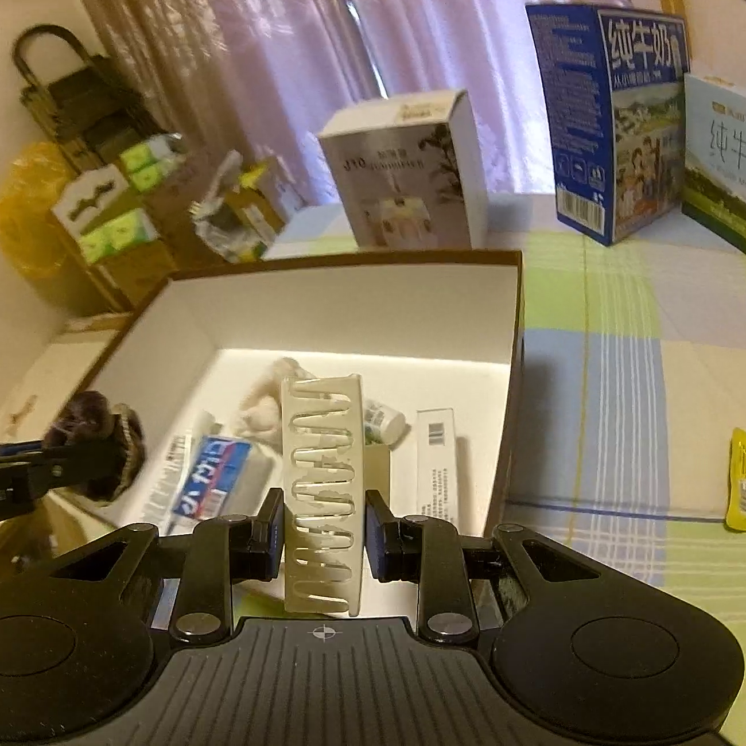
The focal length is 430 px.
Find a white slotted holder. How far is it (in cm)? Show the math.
Pixel: (322, 410)
Opposite edges: (285, 496), (363, 495)
Size in pixels = √((363 − 285)² + (496 − 495)²) = 78 px
Physical size ≈ 2.4 cm
Distance from the camera = focal length × physical size ÷ size in pixels = 430 × 2.4 ÷ 78 = 13.2 cm
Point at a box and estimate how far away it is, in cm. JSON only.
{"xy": [628, 187], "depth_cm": 34.6}
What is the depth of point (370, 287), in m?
0.33
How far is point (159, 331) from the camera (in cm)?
41.5
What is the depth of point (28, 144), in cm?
112.9
